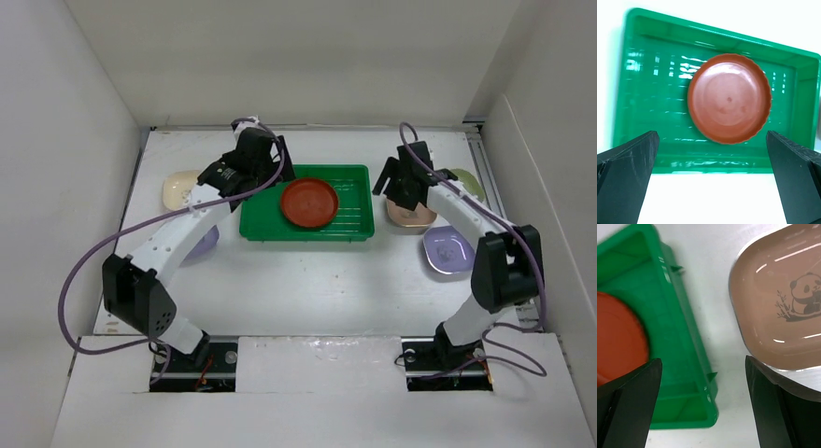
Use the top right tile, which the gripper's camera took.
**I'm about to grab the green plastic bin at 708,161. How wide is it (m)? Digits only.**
0.25

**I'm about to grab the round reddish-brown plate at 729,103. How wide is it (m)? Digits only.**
0.17

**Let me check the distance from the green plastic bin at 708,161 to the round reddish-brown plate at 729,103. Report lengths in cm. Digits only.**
12

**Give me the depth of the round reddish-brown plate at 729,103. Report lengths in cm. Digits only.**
37

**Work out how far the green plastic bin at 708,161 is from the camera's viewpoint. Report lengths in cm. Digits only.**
35

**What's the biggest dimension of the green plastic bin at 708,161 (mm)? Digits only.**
370

